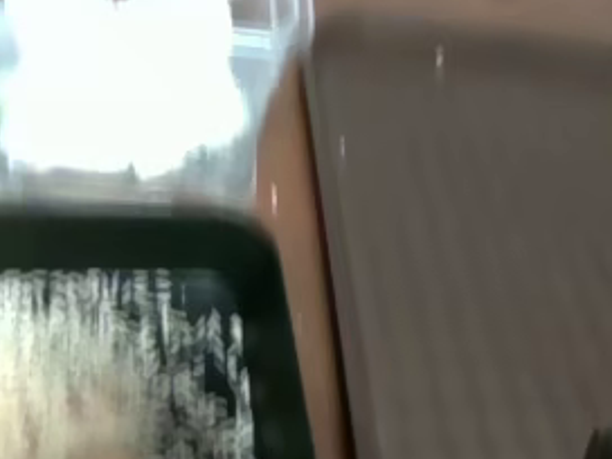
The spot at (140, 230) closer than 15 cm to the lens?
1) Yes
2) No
2

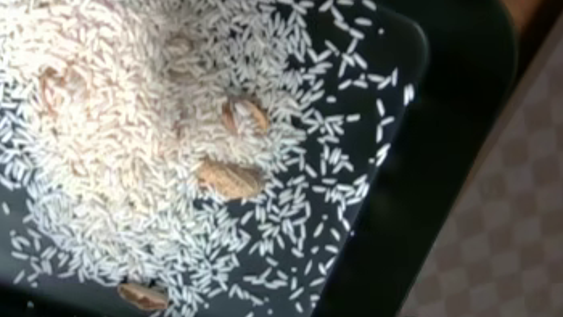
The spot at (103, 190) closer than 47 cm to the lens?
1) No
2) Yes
2

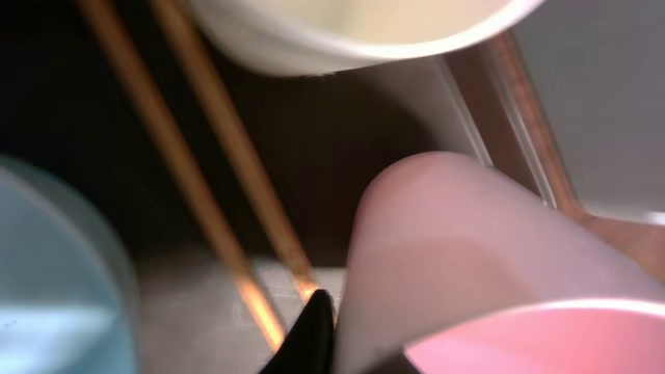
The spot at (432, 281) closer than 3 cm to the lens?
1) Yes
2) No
2

